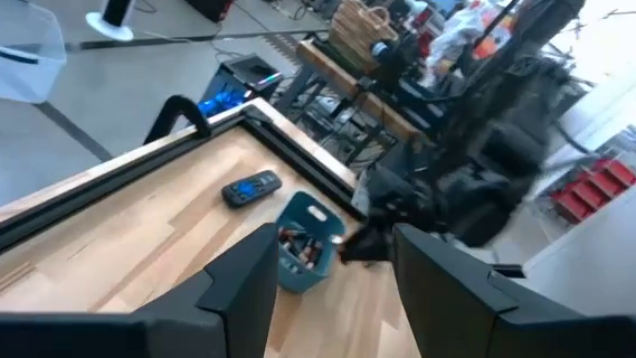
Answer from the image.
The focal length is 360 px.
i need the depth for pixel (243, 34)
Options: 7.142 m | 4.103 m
4.103 m
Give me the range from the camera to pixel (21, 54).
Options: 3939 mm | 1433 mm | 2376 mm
1433 mm
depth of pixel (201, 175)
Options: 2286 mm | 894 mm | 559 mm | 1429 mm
559 mm
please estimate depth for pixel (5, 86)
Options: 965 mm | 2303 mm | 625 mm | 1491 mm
1491 mm
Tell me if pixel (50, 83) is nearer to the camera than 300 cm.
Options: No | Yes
Yes
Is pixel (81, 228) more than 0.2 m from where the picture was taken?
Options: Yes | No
Yes
